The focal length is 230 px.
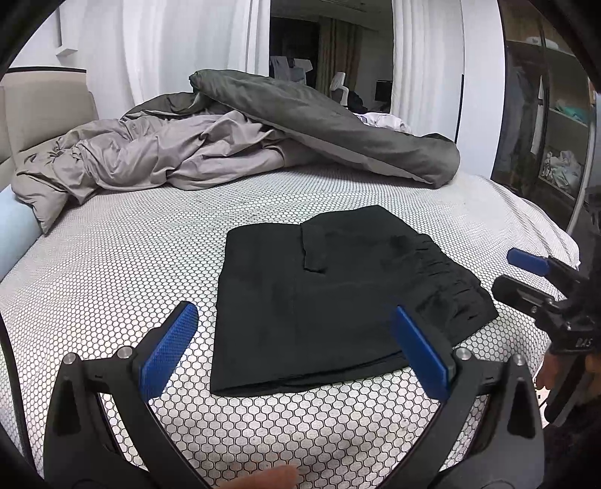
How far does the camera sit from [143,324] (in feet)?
0.903

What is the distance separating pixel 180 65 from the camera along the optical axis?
102.8cm

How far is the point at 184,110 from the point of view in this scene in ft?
2.834

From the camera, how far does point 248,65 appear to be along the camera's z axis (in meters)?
1.161

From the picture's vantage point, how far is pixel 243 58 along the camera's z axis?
112.2 cm

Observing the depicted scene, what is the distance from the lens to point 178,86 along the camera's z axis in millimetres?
1114

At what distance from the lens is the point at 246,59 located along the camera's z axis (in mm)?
1131

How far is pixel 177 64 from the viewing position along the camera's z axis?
1.017 metres
